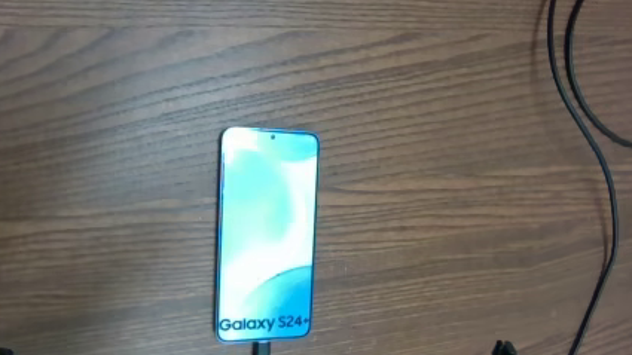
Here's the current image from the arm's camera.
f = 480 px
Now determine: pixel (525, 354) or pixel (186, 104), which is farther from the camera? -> pixel (525, 354)
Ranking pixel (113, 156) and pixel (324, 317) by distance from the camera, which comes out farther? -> pixel (324, 317)
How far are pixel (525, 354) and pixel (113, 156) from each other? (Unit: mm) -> 412
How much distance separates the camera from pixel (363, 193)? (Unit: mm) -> 396
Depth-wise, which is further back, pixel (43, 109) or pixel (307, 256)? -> pixel (307, 256)
